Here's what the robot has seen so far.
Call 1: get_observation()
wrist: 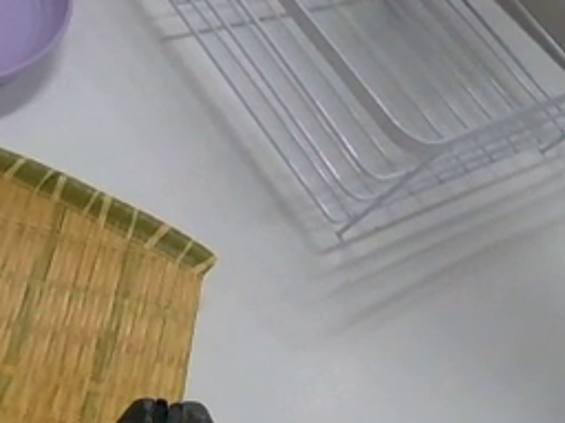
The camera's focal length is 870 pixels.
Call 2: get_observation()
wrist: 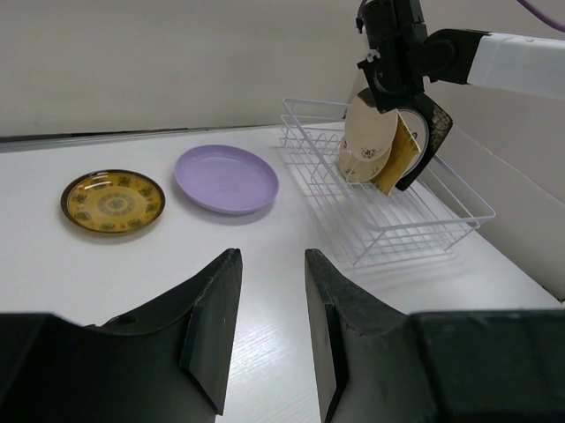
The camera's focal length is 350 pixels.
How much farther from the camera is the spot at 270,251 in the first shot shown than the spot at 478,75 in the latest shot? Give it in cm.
13.0cm
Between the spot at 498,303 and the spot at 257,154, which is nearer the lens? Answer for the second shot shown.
the spot at 498,303
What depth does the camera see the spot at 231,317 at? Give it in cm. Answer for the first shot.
roughly 48.5cm
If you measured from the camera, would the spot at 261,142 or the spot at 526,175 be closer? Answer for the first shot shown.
the spot at 261,142
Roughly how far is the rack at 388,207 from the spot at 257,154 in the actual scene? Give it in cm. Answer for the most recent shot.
roughly 31.4cm
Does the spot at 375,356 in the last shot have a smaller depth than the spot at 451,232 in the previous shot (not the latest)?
yes
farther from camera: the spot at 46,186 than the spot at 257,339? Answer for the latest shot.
yes
